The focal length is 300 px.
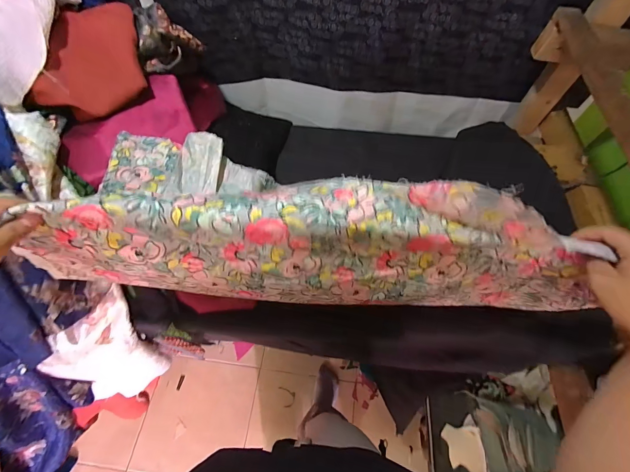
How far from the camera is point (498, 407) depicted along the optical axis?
631 millimetres

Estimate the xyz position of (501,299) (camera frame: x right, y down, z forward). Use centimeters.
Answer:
(27.8, 9.5, 45.2)

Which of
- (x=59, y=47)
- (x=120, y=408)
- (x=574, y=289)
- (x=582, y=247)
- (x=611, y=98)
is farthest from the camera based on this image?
(x=120, y=408)

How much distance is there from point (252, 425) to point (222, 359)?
28.2 cm

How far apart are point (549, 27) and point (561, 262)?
0.504m

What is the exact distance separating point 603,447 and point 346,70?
0.815m

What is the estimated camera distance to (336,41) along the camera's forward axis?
0.717m

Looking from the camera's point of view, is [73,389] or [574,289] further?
[73,389]

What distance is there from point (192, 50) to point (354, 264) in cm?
59.1

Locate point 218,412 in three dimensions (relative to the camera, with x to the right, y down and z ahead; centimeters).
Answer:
(-38.5, 70.2, 119.5)

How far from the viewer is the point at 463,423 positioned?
658 millimetres

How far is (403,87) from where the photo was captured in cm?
80.0

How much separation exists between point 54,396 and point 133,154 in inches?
17.15

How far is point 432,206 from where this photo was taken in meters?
0.317

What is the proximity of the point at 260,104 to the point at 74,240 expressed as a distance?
0.704m

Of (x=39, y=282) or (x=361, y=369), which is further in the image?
(x=361, y=369)

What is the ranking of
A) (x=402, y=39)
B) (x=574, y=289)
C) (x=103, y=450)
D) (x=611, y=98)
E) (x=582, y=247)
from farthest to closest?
(x=103, y=450) → (x=402, y=39) → (x=611, y=98) → (x=574, y=289) → (x=582, y=247)

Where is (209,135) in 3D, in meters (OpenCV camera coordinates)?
(-0.191, -0.182, 0.547)

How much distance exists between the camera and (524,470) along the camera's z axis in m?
0.583

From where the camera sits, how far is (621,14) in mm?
559

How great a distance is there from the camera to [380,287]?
382mm

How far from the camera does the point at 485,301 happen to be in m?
0.456

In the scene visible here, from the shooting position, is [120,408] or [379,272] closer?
[379,272]
